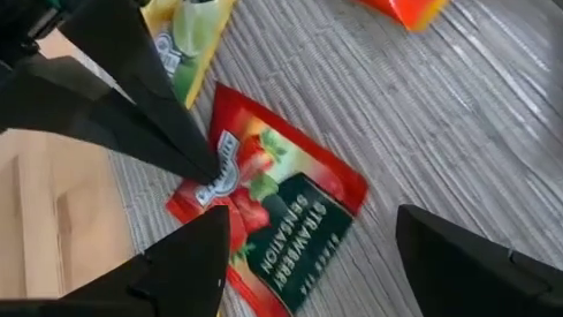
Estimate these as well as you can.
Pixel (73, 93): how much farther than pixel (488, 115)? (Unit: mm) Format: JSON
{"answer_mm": 30}
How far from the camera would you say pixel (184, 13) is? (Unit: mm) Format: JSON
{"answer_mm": 178}
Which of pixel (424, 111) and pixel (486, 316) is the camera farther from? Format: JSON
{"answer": "pixel (424, 111)"}
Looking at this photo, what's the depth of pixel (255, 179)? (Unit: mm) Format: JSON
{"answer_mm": 144}
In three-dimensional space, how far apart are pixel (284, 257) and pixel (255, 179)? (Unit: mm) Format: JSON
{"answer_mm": 32}
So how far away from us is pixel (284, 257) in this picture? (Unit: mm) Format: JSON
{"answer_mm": 132}
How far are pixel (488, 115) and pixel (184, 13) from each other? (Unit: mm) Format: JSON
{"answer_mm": 141}
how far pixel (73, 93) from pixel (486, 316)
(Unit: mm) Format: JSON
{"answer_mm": 138}
